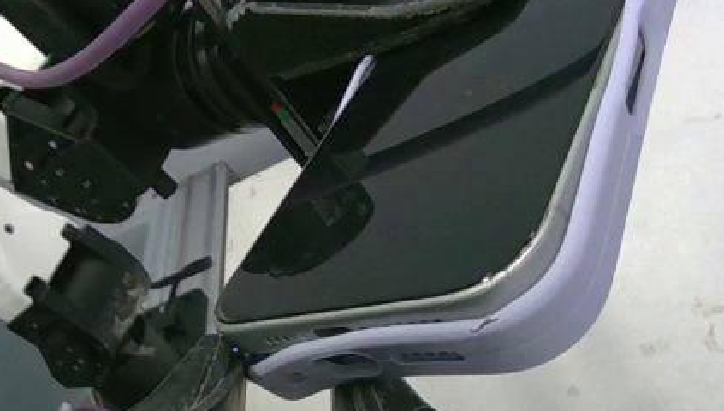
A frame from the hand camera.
(1) Depth of pixel (430,41) from the viewer? Measure in millimetres. Tell me briefly.
Solution: Relative to the camera, pixel (430,41) sits at a depth of 175 mm.
(2) the depth at the lilac case at (598,259)? Measure in millimetres. Tell me briefly.
Solution: In this image, the depth of the lilac case at (598,259) is roughly 110 mm.
(3) How much distance lies between pixel (430,41) and the lilac case at (598,259), point to point? Measure in millimetres. Tell me briefly.
Solution: The direct distance between pixel (430,41) and the lilac case at (598,259) works out to 81 mm.
